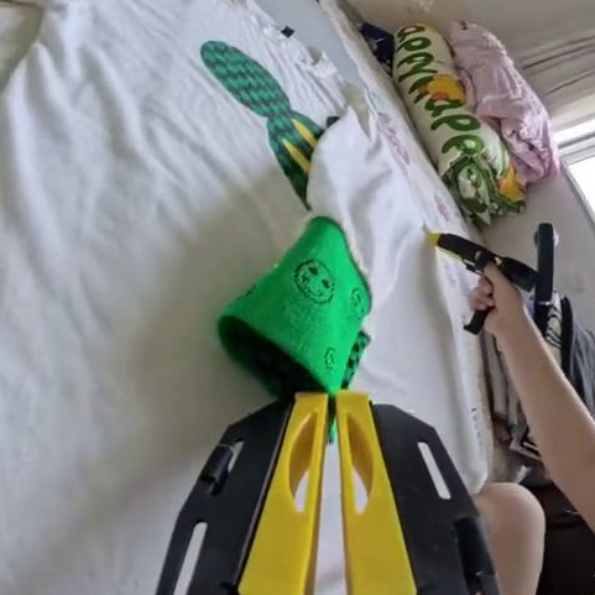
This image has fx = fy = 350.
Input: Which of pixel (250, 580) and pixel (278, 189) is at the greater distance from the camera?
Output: pixel (278, 189)
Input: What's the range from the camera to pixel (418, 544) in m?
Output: 0.058 metres
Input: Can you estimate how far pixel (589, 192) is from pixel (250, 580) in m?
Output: 2.542 metres
